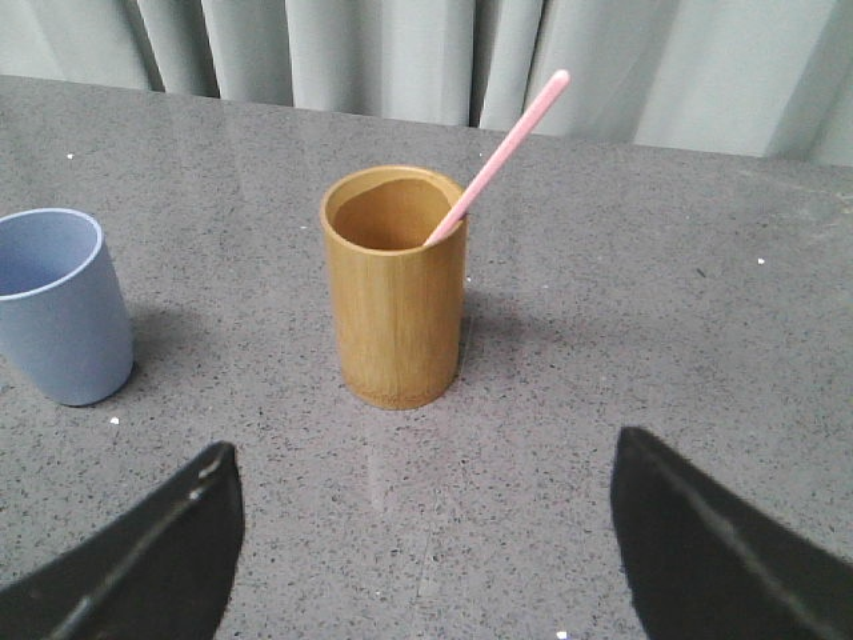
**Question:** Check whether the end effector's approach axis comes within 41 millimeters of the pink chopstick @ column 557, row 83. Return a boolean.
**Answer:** False

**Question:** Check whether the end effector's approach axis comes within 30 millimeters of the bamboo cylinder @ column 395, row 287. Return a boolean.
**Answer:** False

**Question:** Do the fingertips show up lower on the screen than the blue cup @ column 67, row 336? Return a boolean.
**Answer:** True.

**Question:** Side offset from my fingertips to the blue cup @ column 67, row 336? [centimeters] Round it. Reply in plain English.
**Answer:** The lateral move that lines the hand up with the blue cup @ column 67, row 336 is 20 centimeters left.

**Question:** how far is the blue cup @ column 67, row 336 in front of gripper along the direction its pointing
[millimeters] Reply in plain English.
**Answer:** The remaining forward travel before the fingers are even with the blue cup @ column 67, row 336 is 231 millimeters.

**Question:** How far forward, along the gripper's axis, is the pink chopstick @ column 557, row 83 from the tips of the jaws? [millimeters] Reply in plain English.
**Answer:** The remaining forward travel before the fingers are even with the pink chopstick @ column 557, row 83 is 198 millimeters.

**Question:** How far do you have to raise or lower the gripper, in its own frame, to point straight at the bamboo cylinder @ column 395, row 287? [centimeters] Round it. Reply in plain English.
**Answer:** The up/down move of the end effector in its own frame that lines it up with the bamboo cylinder @ column 395, row 287 is 4 centimeters down.

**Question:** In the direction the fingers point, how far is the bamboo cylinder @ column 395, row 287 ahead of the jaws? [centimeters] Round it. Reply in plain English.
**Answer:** Along the gripper's pointing direction, the bamboo cylinder @ column 395, row 287 lies ahead of the fingertips by 22 centimeters.

